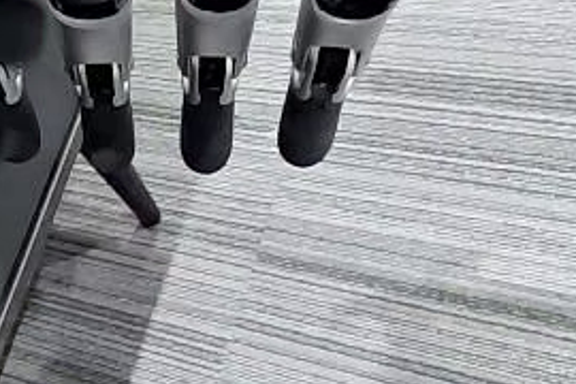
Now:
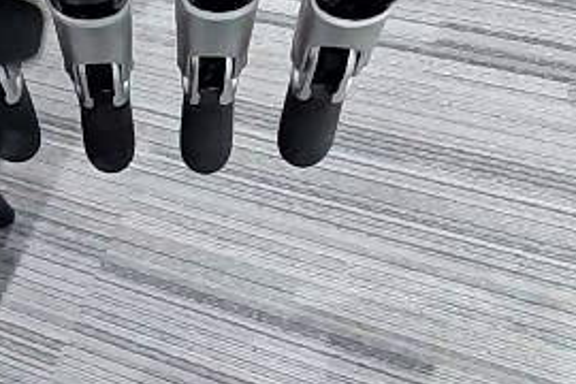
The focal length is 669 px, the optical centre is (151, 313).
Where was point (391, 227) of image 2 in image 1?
out of view
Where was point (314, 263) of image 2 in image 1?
[496, 233]
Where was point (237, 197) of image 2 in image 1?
[398, 171]
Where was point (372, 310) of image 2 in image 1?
[572, 278]
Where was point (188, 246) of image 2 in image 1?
[350, 229]
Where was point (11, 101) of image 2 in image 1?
on the gripper
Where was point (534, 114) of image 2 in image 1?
out of view
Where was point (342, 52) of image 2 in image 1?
on the gripper
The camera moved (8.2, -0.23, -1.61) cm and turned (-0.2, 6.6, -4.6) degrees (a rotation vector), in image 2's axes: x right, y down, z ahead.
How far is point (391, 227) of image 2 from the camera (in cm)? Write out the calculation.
Match in image 1: out of view, so can't triangulate
Depth ≈ 63.6 cm
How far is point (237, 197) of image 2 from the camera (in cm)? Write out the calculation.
Match in image 1: (398, 171)
Lens distortion: small
With the camera's turn undone = (398, 171) rotated by (0.2, -6.6, 4.6) degrees = (324, 190)
Shift in x = 324 − 237 = 87 px
Pixels from centre = 324 − 151 = 173 px
Depth = (focal length × move right − pixels from centre × move ahead) ÷ shift = (669 × 8.2 − 173 × (-1.61)) ÷ 87 = (5485.8 − (-278.53)) ÷ 87 = 5764.33 ÷ 87 = 66.3 cm
